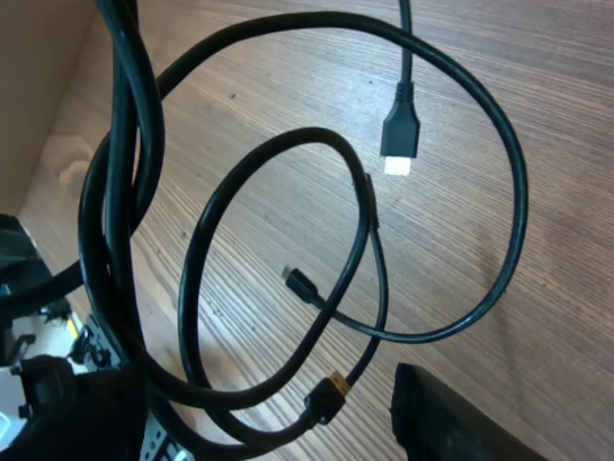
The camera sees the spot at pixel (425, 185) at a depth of 38.2 centimetres.
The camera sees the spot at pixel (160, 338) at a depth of 55.2 centimetres.
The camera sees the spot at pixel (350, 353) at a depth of 40.1 centimetres.
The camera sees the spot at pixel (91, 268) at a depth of 10.1 centimetres.
